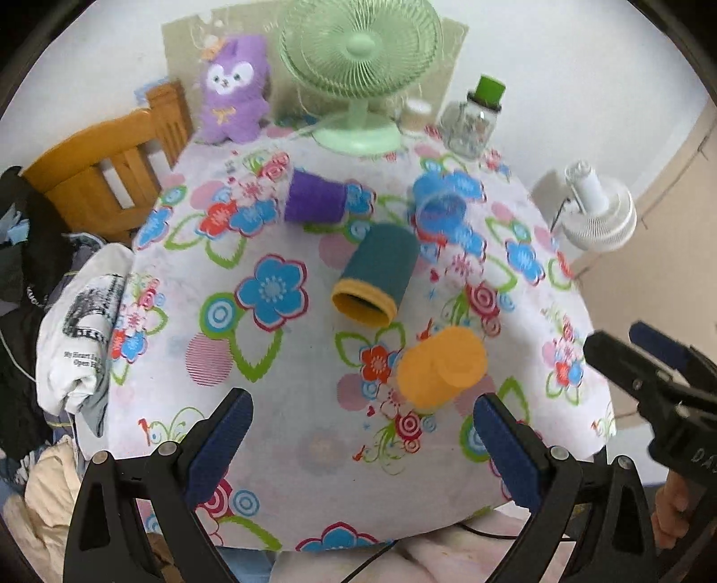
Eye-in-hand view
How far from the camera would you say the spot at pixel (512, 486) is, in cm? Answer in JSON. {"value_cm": 7.1}
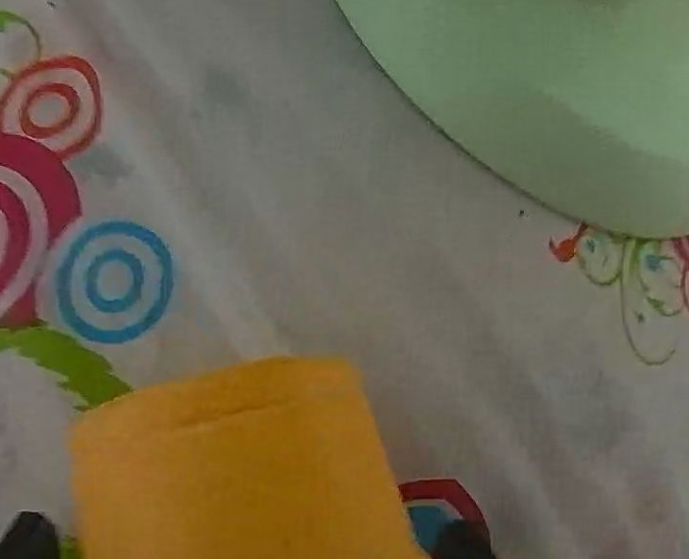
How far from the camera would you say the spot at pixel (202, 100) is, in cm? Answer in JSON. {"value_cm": 14.0}
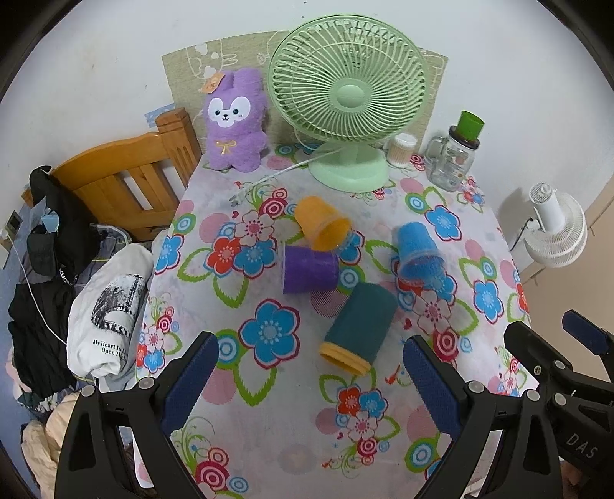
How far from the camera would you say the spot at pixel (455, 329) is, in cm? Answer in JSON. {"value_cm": 31.1}
